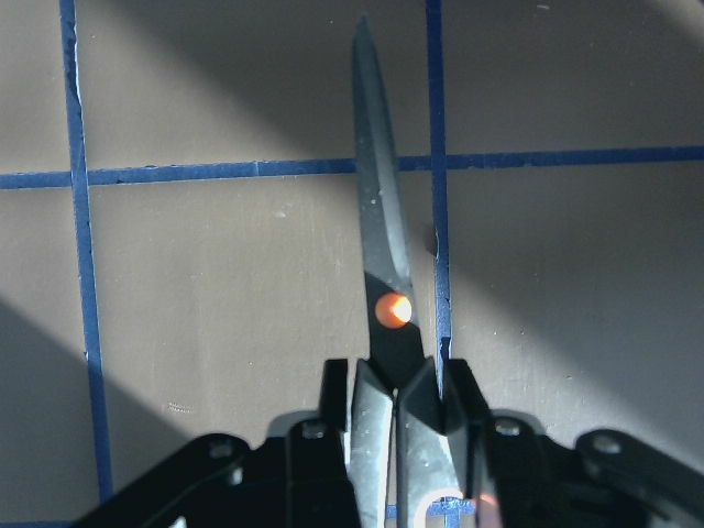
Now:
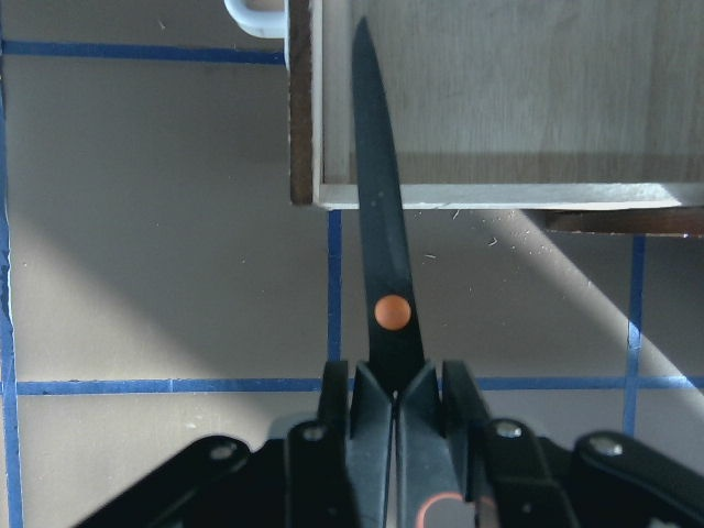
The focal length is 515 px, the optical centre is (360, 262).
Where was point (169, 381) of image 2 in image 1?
[255, 163]
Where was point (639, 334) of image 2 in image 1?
out of view
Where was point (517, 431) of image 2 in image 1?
on the gripper
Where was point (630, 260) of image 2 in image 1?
out of view
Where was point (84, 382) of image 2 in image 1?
[161, 167]
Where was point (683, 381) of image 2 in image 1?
out of view
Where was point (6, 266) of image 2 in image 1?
[72, 40]
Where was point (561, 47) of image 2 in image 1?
out of view
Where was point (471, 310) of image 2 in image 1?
[590, 71]
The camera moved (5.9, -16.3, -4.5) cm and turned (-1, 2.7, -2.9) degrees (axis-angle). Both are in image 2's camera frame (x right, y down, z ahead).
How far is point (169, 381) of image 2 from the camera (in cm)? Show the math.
Match in image 1: (255, 163)
Lens distortion: small
Without the rotation = (255, 163) rotated by (1, -2.7, 2.9) degrees = (235, 147)
Parallax in y = 147 - 381 = -234 px
Pixels from centre = 147 - 262 = -115 px
Depth = (focal length · move down - pixels from centre · move ahead) / parallax = (515 · (-16.3) - (-115) · (-4.5)) / (-234) = (-8394.5 - 517.5) / (-234) = -8912 / (-234) = 38.1 cm
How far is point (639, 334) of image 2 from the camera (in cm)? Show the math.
Match in image 1: out of view, so can't triangulate
Depth by eye ≈ 40.5 cm
